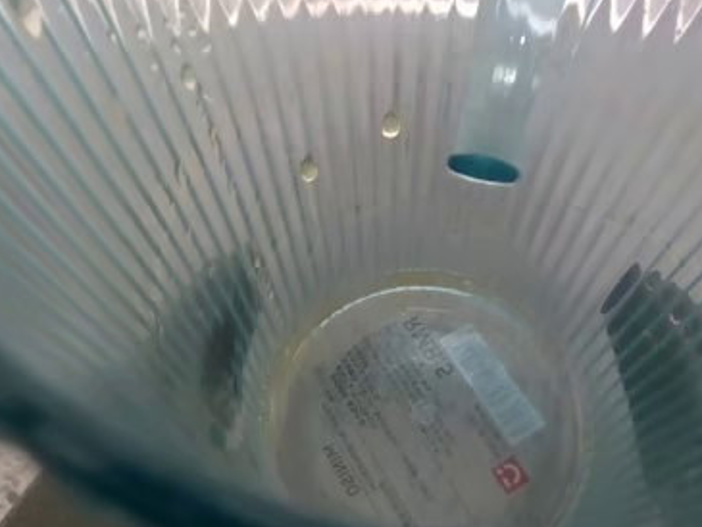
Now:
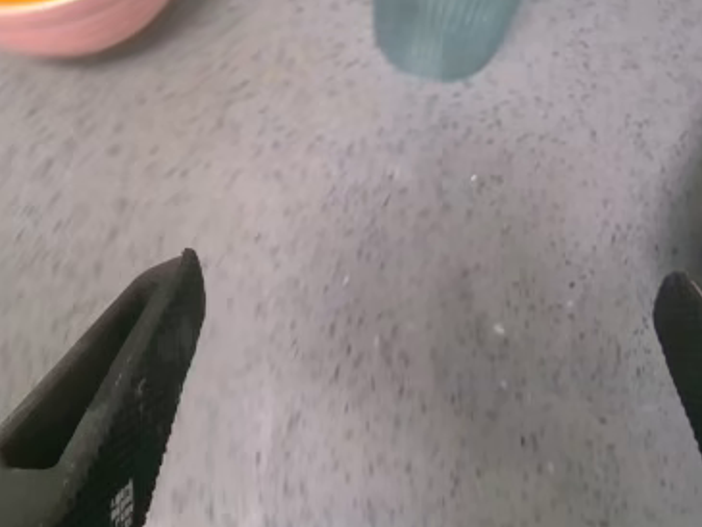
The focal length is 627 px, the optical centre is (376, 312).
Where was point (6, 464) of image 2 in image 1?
on the gripper
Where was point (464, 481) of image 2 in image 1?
out of view
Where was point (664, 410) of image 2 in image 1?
out of view
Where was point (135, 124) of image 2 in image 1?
out of view
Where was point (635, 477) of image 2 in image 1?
out of view
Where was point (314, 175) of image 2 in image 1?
out of view
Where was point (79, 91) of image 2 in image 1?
out of view
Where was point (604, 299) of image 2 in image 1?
out of view
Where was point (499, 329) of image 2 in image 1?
out of view
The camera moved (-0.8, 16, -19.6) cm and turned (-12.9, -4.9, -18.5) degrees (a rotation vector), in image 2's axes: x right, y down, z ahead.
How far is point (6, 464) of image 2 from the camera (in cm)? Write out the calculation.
Same point in image 1: it moves with the camera, so can't triangulate
Depth ~ 7.6 cm
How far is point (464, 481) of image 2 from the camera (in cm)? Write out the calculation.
Same point in image 1: out of view, so can't triangulate
Depth ~ 28.9 cm
